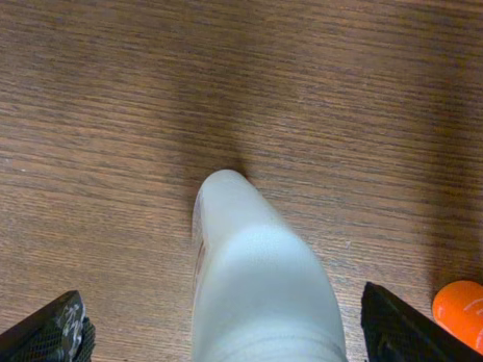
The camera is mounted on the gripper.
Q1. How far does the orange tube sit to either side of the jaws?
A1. 11.5 cm to the right

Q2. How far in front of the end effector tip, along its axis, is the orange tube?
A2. 3.5 cm

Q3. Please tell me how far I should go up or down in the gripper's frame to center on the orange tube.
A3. 3.9 cm down

